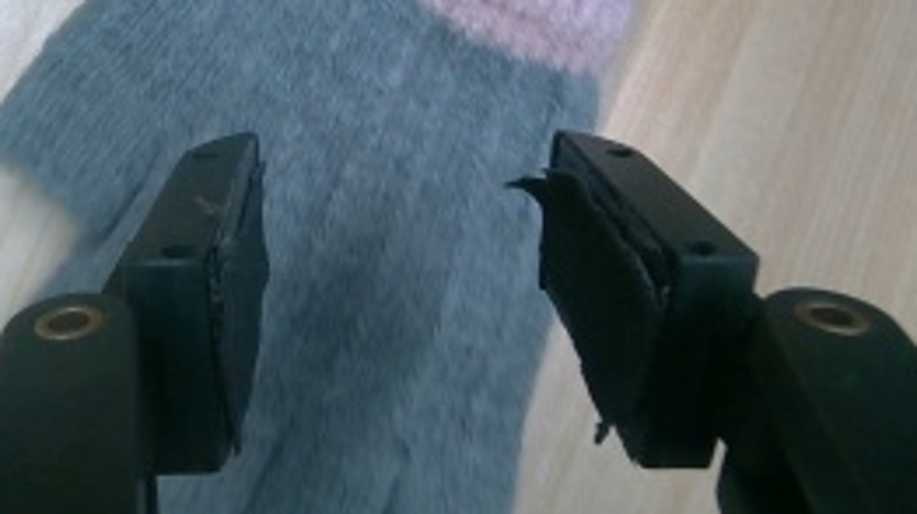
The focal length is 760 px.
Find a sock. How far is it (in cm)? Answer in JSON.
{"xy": [365, 8], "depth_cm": 14.6}
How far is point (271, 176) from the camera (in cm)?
14.1
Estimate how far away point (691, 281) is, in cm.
7.6
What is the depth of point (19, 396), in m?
0.06
